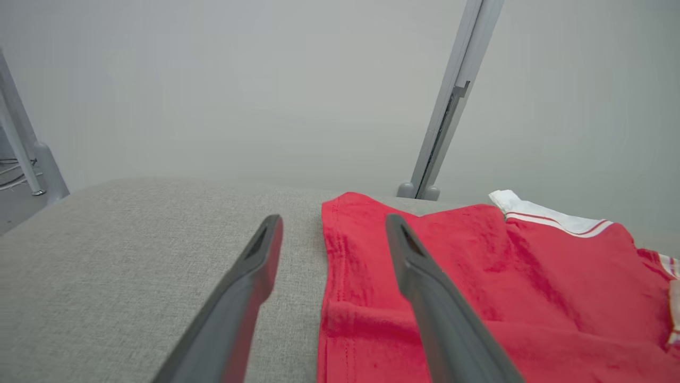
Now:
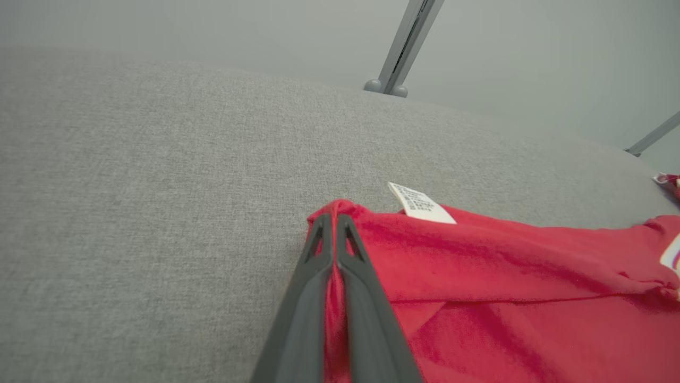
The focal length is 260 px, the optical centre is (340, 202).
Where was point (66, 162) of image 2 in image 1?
[167, 263]
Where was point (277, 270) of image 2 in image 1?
[307, 354]
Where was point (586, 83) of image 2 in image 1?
[623, 167]
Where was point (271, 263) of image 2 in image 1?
[303, 347]
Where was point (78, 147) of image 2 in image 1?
[177, 251]
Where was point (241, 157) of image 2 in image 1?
[288, 258]
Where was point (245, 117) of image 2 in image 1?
[292, 227]
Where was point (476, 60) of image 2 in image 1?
[500, 159]
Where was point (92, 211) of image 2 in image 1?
[180, 299]
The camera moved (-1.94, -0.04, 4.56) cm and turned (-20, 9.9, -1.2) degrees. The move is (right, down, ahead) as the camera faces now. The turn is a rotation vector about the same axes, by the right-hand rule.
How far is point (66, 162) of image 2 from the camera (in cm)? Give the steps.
In image 1: (167, 263)
Lens distortion: too large to triangulate
Depth by eye ~ 14.5 cm
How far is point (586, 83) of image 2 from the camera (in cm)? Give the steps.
In image 1: (623, 167)
Lens distortion: too large to triangulate
Depth by eye ~ 69.1 cm
